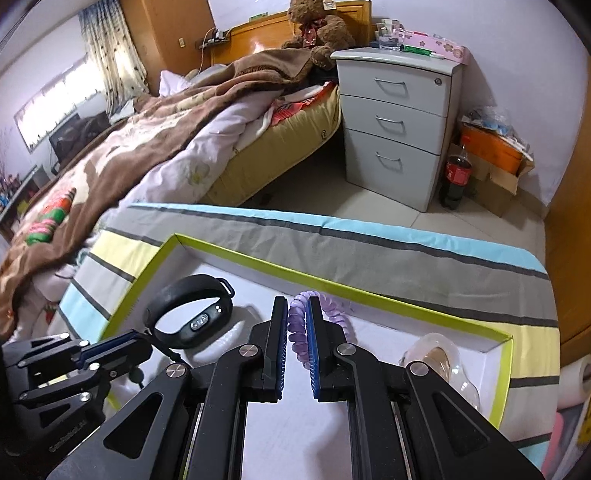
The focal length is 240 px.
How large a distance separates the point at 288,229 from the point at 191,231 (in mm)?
109

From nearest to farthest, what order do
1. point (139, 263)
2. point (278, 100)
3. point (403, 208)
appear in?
point (139, 263) → point (278, 100) → point (403, 208)

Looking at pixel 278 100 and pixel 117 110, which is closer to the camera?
pixel 278 100

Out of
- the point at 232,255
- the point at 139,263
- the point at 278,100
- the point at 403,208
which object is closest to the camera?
the point at 232,255

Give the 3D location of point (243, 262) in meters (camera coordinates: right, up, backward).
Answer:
(-0.038, -0.017, -0.170)

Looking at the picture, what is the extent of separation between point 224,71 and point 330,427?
127.8 cm

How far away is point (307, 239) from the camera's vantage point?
0.668 ft

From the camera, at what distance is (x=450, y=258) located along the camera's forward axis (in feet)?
0.544

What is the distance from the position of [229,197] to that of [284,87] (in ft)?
1.504

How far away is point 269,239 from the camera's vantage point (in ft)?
0.693

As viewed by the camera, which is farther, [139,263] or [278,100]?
[278,100]

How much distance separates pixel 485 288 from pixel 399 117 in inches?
27.11

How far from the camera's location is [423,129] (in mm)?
607

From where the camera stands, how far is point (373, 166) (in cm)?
86.4

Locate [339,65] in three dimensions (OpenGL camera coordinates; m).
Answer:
(0.148, 0.589, -0.624)

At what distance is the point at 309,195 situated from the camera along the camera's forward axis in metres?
1.001

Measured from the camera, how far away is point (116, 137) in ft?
3.025

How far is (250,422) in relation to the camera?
11.5 centimetres

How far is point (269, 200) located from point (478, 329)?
970 millimetres

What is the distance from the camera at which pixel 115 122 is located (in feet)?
5.064

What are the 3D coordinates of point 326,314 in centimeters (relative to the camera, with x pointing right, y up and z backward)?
(1.9, -4.5, -13.7)

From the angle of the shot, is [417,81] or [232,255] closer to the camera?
[232,255]

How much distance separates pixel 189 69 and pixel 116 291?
6.688ft
